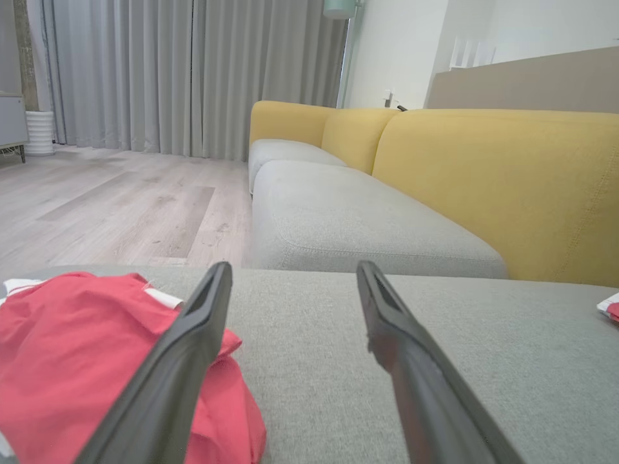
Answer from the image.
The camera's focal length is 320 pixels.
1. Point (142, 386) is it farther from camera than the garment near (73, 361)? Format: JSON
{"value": false}
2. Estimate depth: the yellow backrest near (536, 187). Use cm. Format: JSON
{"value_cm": 75.8}
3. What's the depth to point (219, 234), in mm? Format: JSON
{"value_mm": 1465}
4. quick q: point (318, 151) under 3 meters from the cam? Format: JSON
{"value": true}
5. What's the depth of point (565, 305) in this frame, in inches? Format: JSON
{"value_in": 17.5}
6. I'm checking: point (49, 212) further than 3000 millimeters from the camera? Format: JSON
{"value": false}
